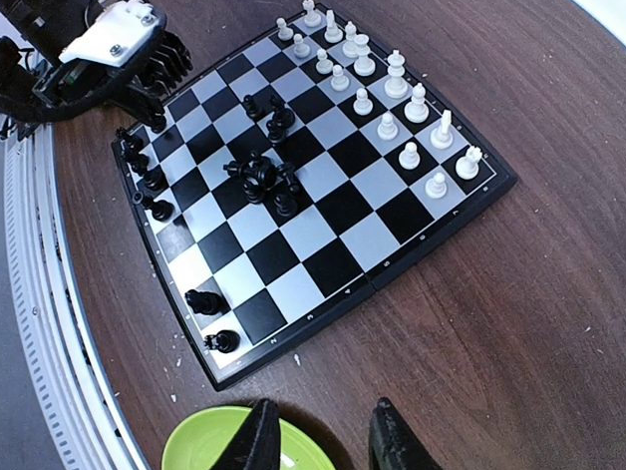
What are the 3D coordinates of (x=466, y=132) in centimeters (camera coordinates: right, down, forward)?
(12.2, -8.2, 24.4)

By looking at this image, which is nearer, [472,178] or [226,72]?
[472,178]

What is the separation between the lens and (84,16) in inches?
6.11

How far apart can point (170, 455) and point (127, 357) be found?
0.324ft

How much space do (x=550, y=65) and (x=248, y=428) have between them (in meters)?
0.39

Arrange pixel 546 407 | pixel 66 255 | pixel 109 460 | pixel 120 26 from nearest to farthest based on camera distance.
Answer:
pixel 120 26
pixel 546 407
pixel 109 460
pixel 66 255

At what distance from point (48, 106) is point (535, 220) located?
36.4 cm

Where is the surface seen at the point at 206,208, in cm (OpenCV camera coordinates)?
(-8.7, -2.2, 26.9)

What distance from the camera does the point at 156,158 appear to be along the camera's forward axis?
0.30 metres

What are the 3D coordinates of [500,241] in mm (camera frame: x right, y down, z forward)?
(144, 6, 233)

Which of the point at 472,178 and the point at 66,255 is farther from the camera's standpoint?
the point at 66,255

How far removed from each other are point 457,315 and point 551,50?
0.997 ft

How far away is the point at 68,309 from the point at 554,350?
1.505 ft

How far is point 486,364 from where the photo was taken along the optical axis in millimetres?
212

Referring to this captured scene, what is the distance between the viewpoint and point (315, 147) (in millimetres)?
264

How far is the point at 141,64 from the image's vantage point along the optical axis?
0.473ft

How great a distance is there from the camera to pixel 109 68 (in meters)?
0.15

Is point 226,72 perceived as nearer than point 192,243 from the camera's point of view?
No

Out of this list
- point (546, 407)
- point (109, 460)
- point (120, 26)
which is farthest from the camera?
point (109, 460)

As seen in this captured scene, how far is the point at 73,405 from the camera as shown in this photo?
26.3 centimetres

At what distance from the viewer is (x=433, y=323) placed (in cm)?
22.9

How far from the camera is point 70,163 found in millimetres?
351

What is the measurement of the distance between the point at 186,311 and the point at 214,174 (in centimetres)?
11.6
